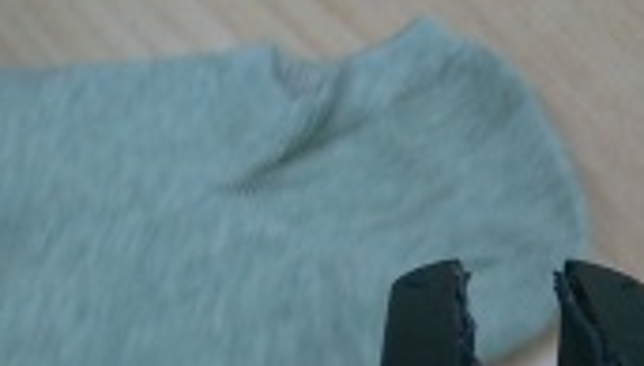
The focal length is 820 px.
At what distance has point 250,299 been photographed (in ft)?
0.527

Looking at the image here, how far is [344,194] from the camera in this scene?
0.172 m

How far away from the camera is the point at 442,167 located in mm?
172

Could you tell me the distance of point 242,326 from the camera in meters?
0.158

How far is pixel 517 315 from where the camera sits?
144 mm

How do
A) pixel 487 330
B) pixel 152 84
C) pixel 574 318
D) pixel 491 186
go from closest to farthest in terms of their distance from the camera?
pixel 574 318 → pixel 487 330 → pixel 491 186 → pixel 152 84

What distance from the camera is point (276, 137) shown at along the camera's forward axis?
0.597 ft

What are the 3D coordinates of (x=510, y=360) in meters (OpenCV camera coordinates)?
(0.034, 0.032, 0.143)

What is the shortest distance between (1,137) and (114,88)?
0.026 m

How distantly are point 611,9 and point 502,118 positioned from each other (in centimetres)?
4.2

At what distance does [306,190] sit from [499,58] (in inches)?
2.11

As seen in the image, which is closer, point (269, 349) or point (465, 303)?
point (465, 303)

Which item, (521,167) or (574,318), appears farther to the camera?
(521,167)

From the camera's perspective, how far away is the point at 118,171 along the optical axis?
0.183 metres

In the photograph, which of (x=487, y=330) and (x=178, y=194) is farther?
(x=178, y=194)

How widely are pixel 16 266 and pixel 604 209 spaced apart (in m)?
0.118

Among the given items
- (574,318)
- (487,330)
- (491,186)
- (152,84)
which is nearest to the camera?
(574,318)

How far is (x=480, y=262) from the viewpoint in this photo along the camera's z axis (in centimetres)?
15.7

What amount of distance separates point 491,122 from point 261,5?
64 millimetres

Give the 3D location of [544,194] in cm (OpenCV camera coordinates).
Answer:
(4.6, 0.2, 16.4)

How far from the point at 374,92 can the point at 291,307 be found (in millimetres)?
55

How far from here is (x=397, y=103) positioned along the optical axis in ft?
0.600

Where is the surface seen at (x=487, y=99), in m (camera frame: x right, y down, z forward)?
(0.037, -0.018, 0.180)
